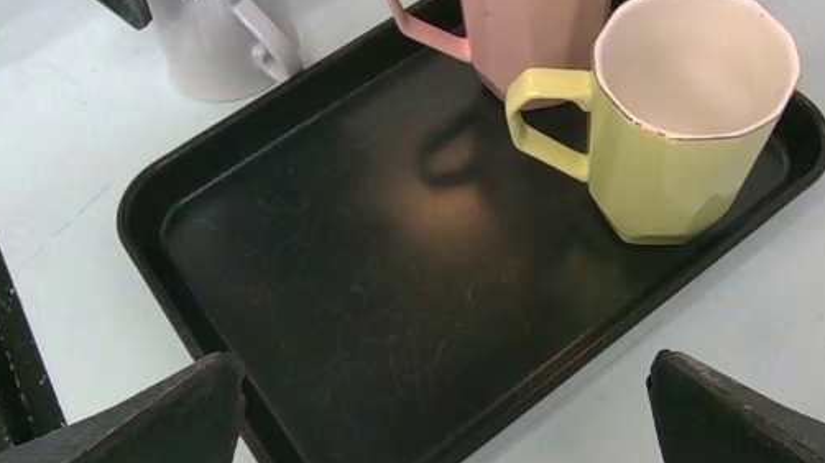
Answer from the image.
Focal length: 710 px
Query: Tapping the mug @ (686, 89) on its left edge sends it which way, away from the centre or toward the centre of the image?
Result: away from the centre
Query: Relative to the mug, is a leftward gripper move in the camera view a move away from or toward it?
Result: away from
